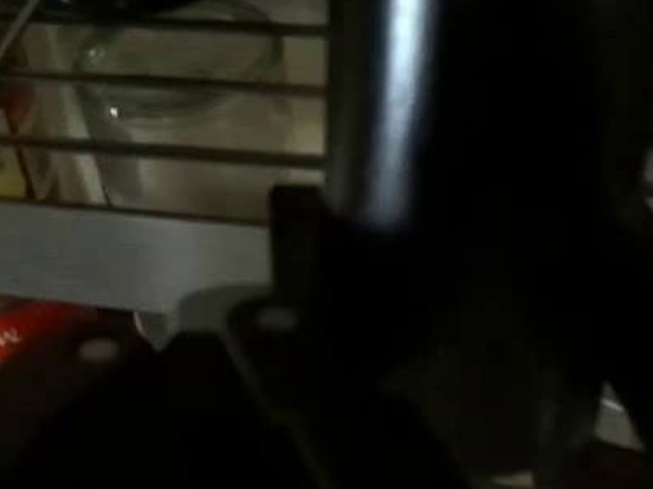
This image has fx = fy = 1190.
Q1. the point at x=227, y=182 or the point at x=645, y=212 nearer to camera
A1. point at x=645, y=212

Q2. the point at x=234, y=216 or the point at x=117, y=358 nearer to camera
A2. point at x=117, y=358

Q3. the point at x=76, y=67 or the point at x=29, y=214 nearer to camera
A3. point at x=29, y=214

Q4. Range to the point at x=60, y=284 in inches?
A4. 8.1

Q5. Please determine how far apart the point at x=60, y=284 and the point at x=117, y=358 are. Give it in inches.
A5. 3.6

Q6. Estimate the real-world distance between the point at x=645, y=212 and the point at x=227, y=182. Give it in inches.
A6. 3.1

